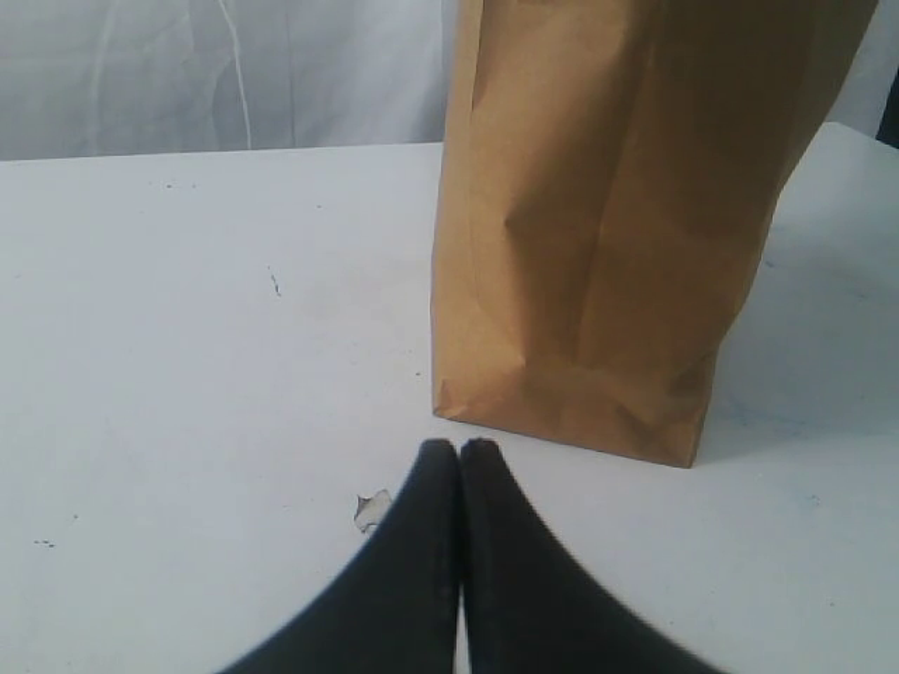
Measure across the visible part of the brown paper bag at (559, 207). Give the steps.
Actual size ≈ 14.3 cm
Edge pixels: (439, 193), (766, 232)
Size in pixels = √((766 - 439)² + (232 - 193)²) = 329 px
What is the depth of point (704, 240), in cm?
28.8
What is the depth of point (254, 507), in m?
0.315
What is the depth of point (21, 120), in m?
0.676
